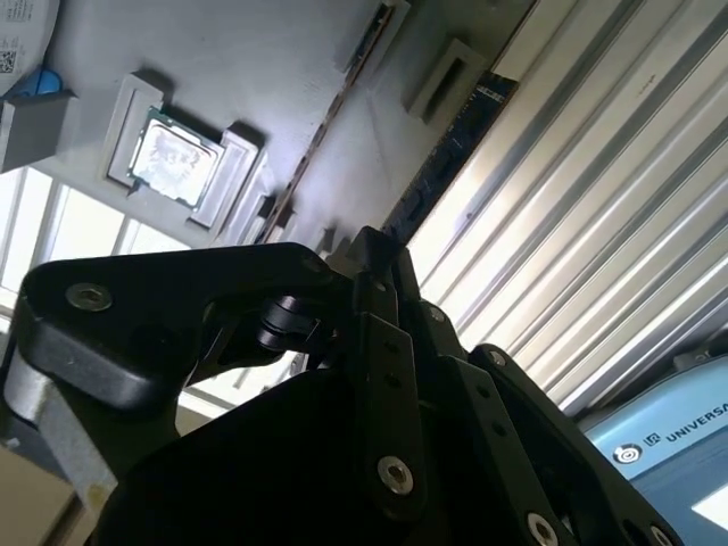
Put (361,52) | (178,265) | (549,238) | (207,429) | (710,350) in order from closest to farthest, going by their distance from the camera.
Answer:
(207,429)
(178,265)
(361,52)
(549,238)
(710,350)

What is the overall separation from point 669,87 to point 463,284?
0.139 metres

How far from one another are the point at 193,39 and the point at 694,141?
0.804 ft

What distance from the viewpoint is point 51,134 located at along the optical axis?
8.26 inches

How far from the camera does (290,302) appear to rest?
0.103 metres

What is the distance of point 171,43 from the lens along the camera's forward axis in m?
0.198

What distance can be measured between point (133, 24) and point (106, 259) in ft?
0.541

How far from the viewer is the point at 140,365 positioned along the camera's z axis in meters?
0.066

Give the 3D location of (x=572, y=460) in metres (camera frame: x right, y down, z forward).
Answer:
(0.041, 0.036, 0.086)

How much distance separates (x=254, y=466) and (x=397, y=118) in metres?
0.183

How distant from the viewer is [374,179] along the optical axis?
22.8 cm

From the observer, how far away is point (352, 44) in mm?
199

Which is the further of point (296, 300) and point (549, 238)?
point (549, 238)

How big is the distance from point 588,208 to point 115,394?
0.241 m

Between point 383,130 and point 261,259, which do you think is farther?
point 383,130

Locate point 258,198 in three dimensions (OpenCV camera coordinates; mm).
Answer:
(-53, -38, 230)

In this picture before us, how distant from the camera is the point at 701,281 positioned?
261 millimetres

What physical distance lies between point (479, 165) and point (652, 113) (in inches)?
3.36

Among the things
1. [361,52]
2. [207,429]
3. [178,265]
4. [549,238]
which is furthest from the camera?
[549,238]

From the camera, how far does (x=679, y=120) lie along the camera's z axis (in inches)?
8.59

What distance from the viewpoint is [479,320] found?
276 mm

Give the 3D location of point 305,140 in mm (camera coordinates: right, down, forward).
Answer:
(-28, -64, 218)

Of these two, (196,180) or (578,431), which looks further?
(196,180)
